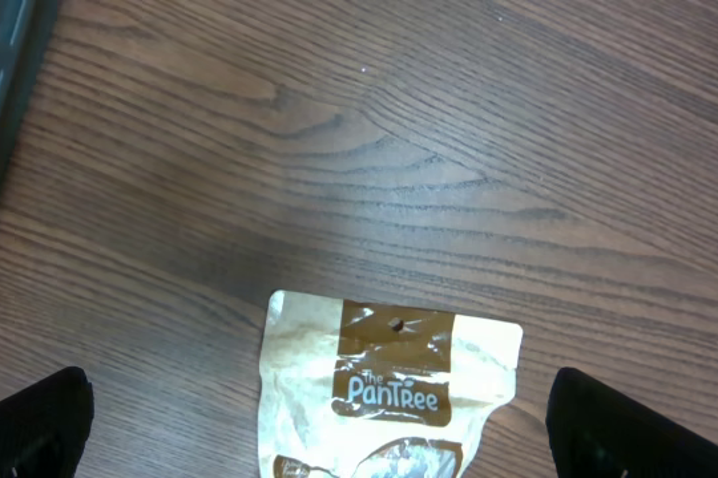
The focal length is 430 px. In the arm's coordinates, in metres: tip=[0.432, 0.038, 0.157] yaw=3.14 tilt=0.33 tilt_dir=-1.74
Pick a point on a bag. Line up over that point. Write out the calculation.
Bag: pixel (390, 377)
Going straight down, the gripper lands at: (295, 262)
Gap right in the image ≈ 0.059 m
Gap up in the image ≈ -0.073 m
Image right, in the arm's axes = (cos(yaw), sin(yaw)) = (cos(3.14), sin(3.14)) = (-1.000, 0.002)
Image up, in the arm's axes = (-sin(yaw), cos(yaw)) = (-0.002, -1.000)
Move = gap right × image right + gap up × image up = 0.059 × (-1.000, 0.002) + (-0.073) × (-0.002, -1.000) = (-0.059, 0.073) m
Goal = tip + move = (0.432, 0.038) + (-0.059, 0.073) = (0.373, 0.111) m
Length of the move = √((-0.059)² + 0.073²) = 0.094 m
Lined up already (within 0.02 m)? 0.094 ≥ 0.02, so no
